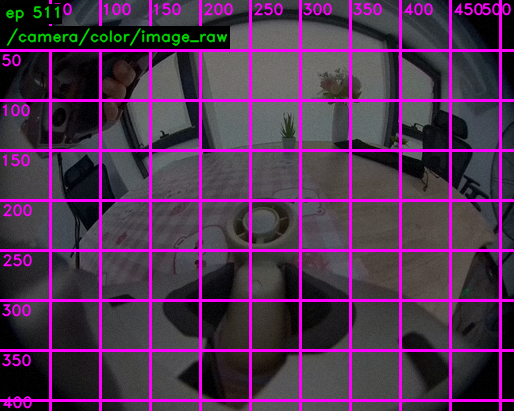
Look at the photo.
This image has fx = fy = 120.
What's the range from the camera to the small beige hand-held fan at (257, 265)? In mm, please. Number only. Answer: 94
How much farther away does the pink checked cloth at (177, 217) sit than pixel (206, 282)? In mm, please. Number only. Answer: 127
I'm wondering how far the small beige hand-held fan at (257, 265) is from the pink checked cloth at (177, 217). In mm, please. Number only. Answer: 181
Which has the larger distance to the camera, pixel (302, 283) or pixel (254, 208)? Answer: pixel (254, 208)
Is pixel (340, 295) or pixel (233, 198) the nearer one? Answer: pixel (340, 295)
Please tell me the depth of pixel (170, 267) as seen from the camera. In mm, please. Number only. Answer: 120
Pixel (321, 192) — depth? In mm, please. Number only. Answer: 200
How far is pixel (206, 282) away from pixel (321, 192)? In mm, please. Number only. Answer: 210
